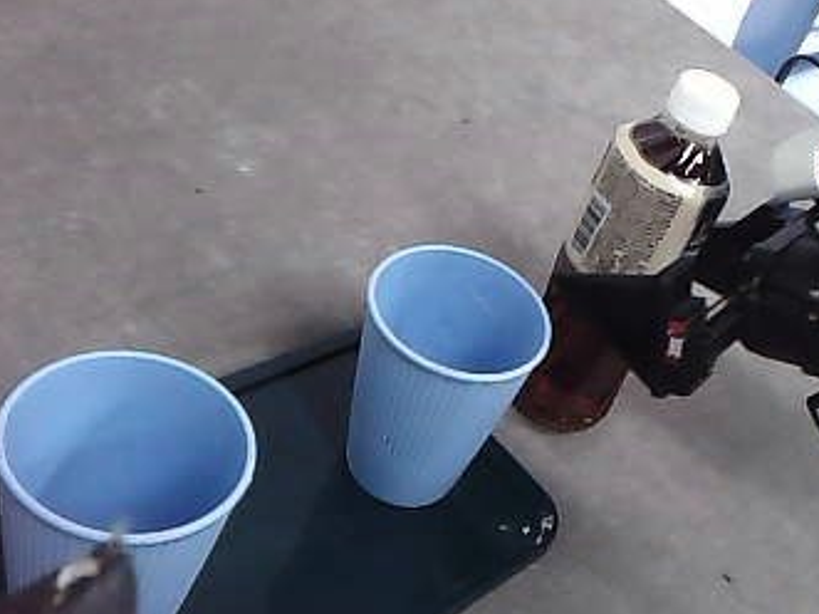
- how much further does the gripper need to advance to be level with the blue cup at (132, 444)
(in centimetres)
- Approximately 27.5 centimeters
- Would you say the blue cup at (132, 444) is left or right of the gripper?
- Left
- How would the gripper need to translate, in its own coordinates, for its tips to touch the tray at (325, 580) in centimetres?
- 10.1 centimeters to the left / 21.9 centimeters down / 31.7 centimeters forward
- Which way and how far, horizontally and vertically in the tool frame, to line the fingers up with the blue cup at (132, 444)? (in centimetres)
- 15.9 centimeters to the left / 13.0 centimeters down
